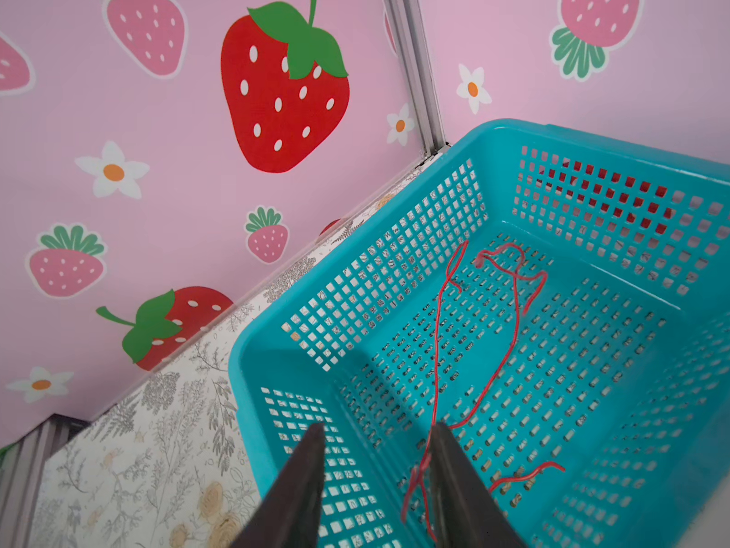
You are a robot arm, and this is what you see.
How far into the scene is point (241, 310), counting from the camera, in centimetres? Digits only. 46.0
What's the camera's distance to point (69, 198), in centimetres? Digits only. 35.5
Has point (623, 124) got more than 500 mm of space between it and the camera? no
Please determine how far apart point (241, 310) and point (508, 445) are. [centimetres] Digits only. 37.5
